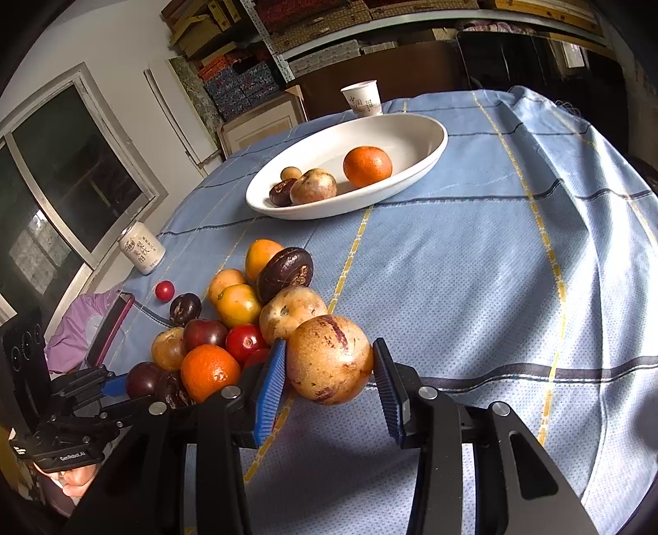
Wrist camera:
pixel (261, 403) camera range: 7.5cm
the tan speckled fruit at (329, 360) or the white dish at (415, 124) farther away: The white dish
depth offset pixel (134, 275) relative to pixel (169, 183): -80.6cm
